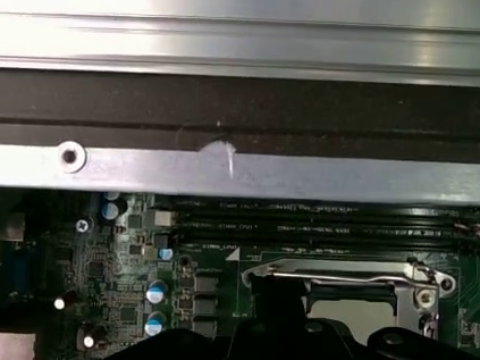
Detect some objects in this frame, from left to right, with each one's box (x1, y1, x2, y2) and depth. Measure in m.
- blue cylindrical capacitor: [101, 199, 128, 221], 0.209 m
- blue cylindrical capacitor: [144, 312, 166, 336], 0.205 m
- blue cylindrical capacitor: [145, 281, 168, 305], 0.206 m
- black RAM slot: [157, 195, 479, 223], 0.206 m
- black RAM slot: [175, 221, 466, 241], 0.215 m
- black RAM slot: [176, 228, 480, 253], 0.215 m

